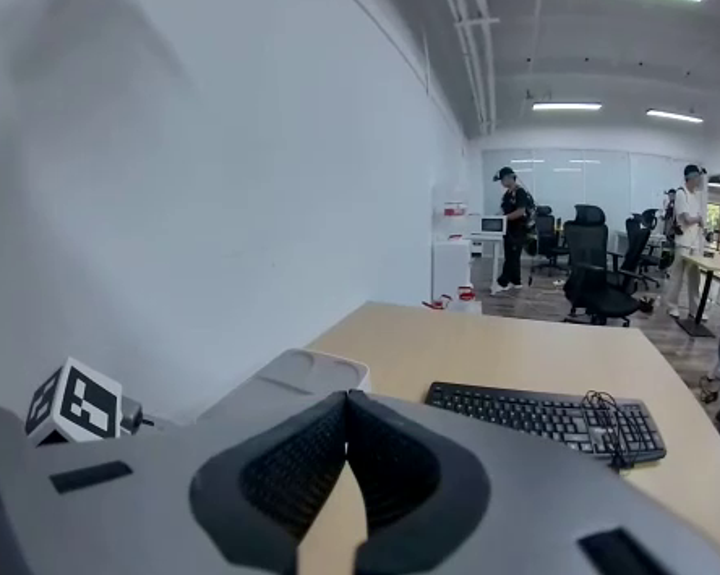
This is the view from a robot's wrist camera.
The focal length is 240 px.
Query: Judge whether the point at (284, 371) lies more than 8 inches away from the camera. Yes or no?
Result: yes
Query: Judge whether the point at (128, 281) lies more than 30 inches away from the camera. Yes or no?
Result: no
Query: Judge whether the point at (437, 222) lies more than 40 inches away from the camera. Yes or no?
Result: yes
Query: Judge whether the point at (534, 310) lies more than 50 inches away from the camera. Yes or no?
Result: yes
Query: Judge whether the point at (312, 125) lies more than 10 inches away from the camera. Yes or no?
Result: yes
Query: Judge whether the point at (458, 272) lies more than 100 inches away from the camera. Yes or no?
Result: no
